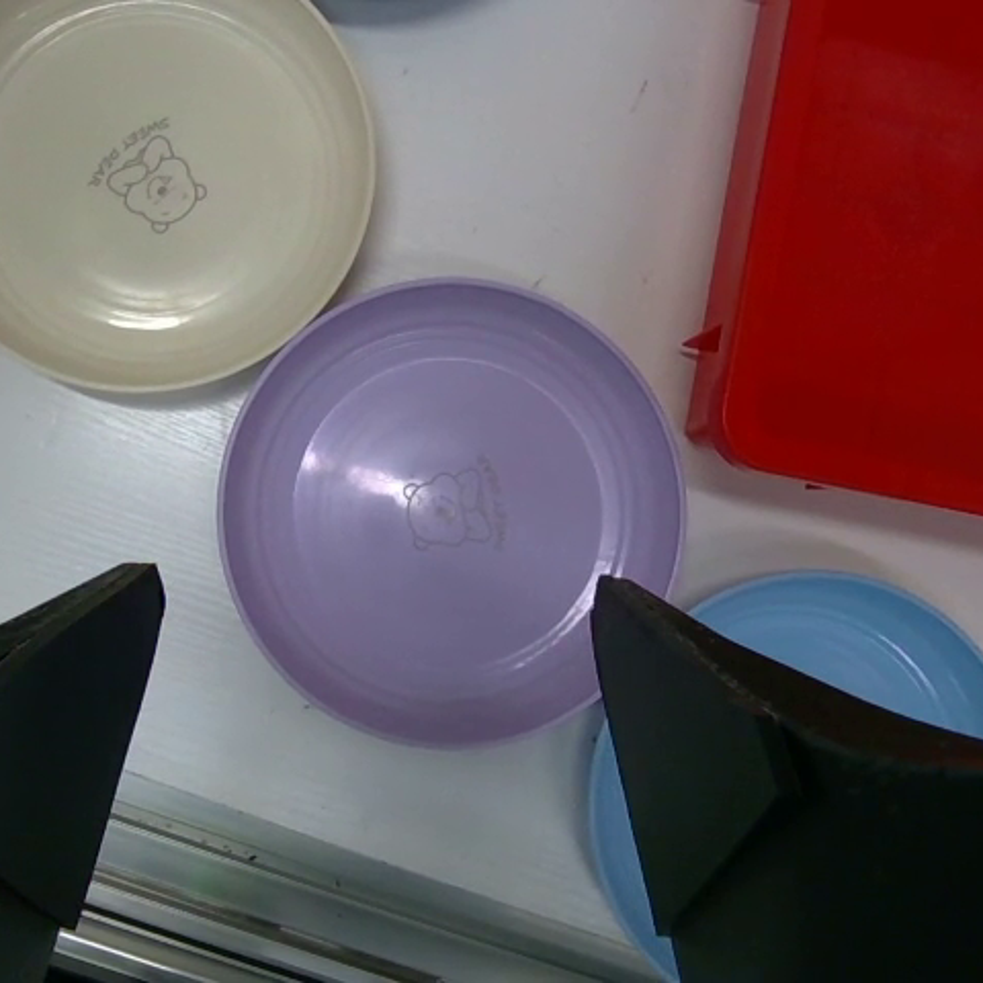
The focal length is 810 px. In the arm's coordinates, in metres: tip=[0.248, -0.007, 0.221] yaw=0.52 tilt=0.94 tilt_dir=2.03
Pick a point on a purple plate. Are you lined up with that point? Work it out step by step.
Purple plate: pixel (451, 455)
Where the gripper would land if lowered vertically: (354, 564)
Gap right in the image ≈ 0.043 m
Gap up in the image ≈ 0.049 m
Image right, in the arm's axes = (cos(yaw), sin(yaw)) = (cos(0.52), sin(0.52)) = (0.868, 0.497)
Image up, in the arm's axes = (-sin(yaw), cos(yaw)) = (-0.497, 0.868)
Move = gap right × image right + gap up × image up = 0.043 × (0.868, 0.497) + 0.049 × (-0.497, 0.868) = (0.013, 0.064) m
New position = tip + move = (0.248, -0.007) + (0.013, 0.064) = (0.261, 0.057) m
Distance to move = √(0.013² + 0.064²) = 0.065 m
Lined up (within 0.02 m)? 0.065 ≥ 0.02, so no
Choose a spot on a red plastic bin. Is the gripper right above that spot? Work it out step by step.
Red plastic bin: pixel (879, 343)
Where the gripper would land if lowered vertically: (354, 564)
Gap right in the image ≈ 0.244 m
Gap up in the image ≈ 0.104 m
Image right, in the arm's axes = (cos(yaw), sin(yaw)) = (cos(0.52), sin(0.52)) = (0.868, 0.497)
Image up, in the arm's axes = (-sin(yaw), cos(yaw)) = (-0.497, 0.868)
Move = gap right × image right + gap up × image up = 0.244 × (0.868, 0.497) + 0.104 × (-0.497, 0.868) = (0.160, 0.212) m
New position = tip + move = (0.248, -0.007) + (0.160, 0.212) = (0.408, 0.205) m
Distance to move = √(0.160² + 0.212²) = 0.266 m
Lined up (within 0.02 m)? 0.266 ≥ 0.02, so no
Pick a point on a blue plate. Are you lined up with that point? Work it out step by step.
Blue plate: pixel (846, 629)
Where the gripper would land if lowered vertically: (354, 564)
Gap right in the image ≈ 0.228 m
Gap up in the image ≈ -0.029 m
Image right, in the arm's axes = (cos(yaw), sin(yaw)) = (cos(0.52), sin(0.52)) = (0.868, 0.497)
Image up, in the arm's axes = (-sin(yaw), cos(yaw)) = (-0.497, 0.868)
Move = gap right × image right + gap up × image up = 0.228 × (0.868, 0.497) + (-0.029) × (-0.497, 0.868) = (0.212, 0.088) m
New position = tip + move = (0.248, -0.007) + (0.212, 0.088) = (0.460, 0.081) m
Distance to move = √(0.212² + 0.088²) = 0.230 m
Lined up (within 0.02 m)? 0.230 ≥ 0.02, so no
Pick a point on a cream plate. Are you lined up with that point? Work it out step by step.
Cream plate: pixel (142, 175)
Where the gripper would land if lowered vertically: (354, 564)
Gap right in the image ≈ -0.097 m
Gap up in the image ≈ 0.174 m
Image right, in the arm's axes = (cos(yaw), sin(yaw)) = (cos(0.52), sin(0.52)) = (0.868, 0.497)
Image up, in the arm's axes = (-sin(yaw), cos(yaw)) = (-0.497, 0.868)
Move = gap right × image right + gap up × image up = -0.097 × (0.868, 0.497) + 0.174 × (-0.497, 0.868) = (-0.171, 0.103) m
New position = tip + move = (0.248, -0.007) + (-0.171, 0.103) = (0.077, 0.096) m
Distance to move = √((-0.171)² + 0.103²) = 0.200 m
Lined up (within 0.02 m)? 0.200 ≥ 0.02, so no
